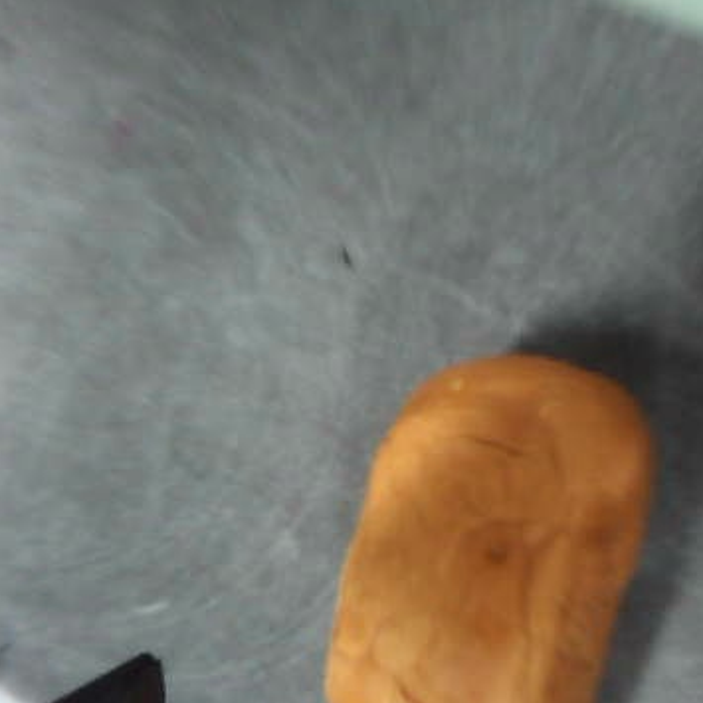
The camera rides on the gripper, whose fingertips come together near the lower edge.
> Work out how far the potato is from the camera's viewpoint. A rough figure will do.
The potato sits about 0.15 m away.
